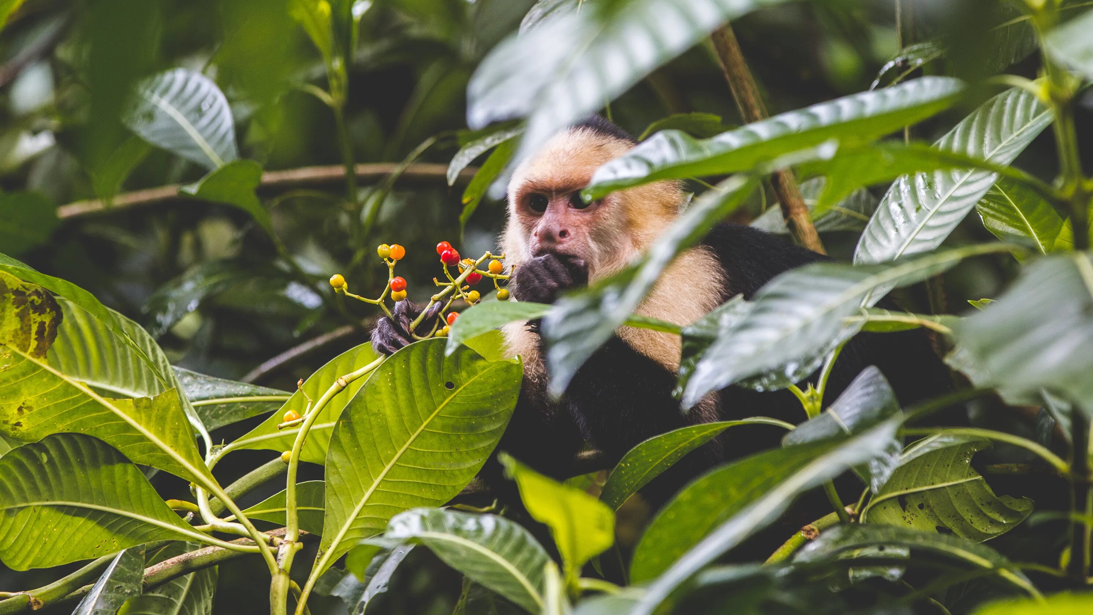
Is the breadth of the white-faced capuchin monkey smaller than 20 cm? True or false?
True.
Distance, the white-faced capuchin monkey seen at (644, 357) to the brown tree branch seen at (277, 182)?
Roughly 35.3 cm.
The brown tree branch seen at (277, 182) — how wide is it in reality?
Best guess: 1.0 cm.
